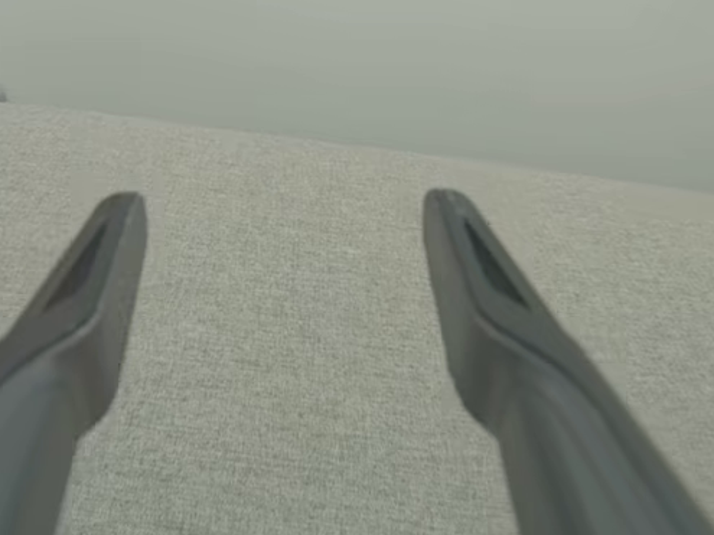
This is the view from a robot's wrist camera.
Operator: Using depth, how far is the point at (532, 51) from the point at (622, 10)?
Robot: about 8 cm
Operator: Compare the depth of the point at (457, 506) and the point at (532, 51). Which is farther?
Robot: the point at (532, 51)
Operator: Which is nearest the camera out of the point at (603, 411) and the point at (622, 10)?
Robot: the point at (603, 411)
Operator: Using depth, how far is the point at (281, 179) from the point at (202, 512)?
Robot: about 20 cm
